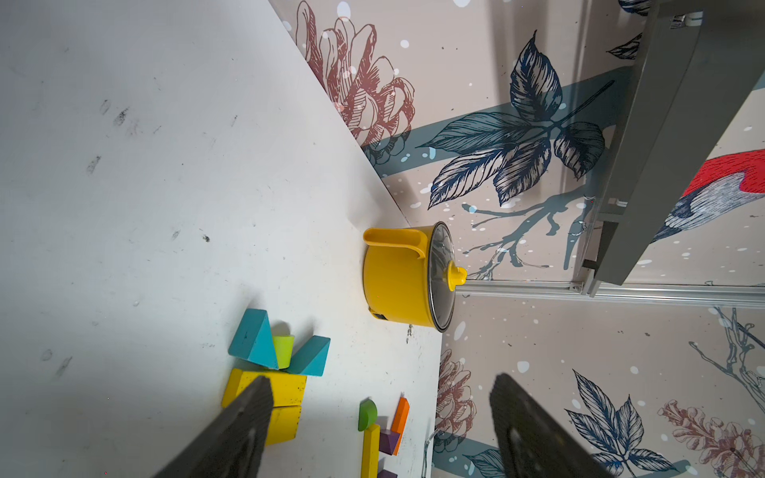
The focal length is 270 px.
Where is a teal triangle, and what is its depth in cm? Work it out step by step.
Location: (309, 361)
Endpoints: (303, 374), (313, 336)
Apparent span = √((313 - 303)² + (374 - 336)²) = 39 px
Real span ≈ 4.6 cm
Depth = focal length × real span / apparent span = 270 × 4.6 / 39 = 31.8 cm
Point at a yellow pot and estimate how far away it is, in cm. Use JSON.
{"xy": [412, 276], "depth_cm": 40.4}
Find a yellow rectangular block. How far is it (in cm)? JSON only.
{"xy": [285, 415], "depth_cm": 28.4}
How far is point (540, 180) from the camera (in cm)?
52.4
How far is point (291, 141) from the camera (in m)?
0.331
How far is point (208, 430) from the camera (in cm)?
7.0
